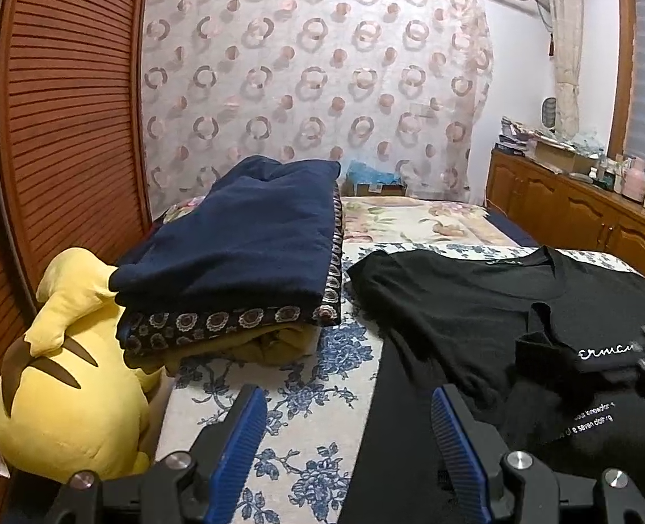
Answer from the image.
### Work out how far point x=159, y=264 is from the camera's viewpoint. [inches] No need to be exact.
~9 in

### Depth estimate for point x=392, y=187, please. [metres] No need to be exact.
~2.03 m

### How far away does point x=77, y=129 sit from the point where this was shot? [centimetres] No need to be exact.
~67 cm

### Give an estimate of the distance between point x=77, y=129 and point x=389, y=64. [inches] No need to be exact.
~71 in

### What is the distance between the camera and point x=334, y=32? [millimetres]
~1758 mm

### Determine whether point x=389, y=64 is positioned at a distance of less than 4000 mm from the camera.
yes

